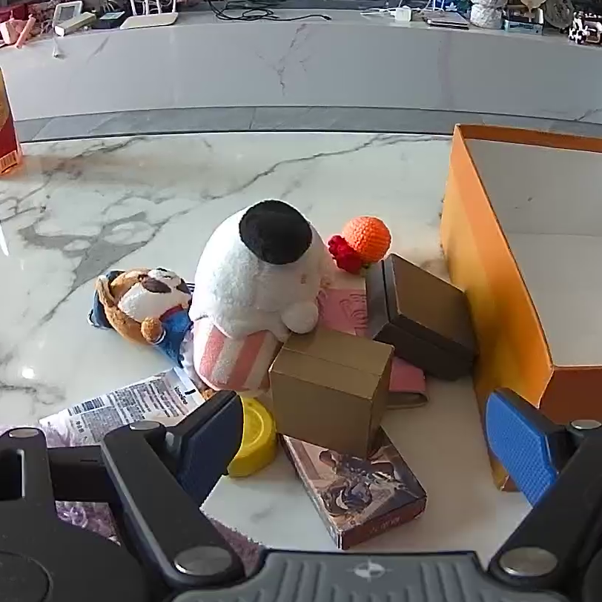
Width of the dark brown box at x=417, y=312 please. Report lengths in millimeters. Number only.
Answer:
85
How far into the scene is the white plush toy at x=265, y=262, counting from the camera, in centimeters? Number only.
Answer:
26.9
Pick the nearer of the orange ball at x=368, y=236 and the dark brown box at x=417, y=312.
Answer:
dark brown box
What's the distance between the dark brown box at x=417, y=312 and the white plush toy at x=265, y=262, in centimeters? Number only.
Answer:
11.9
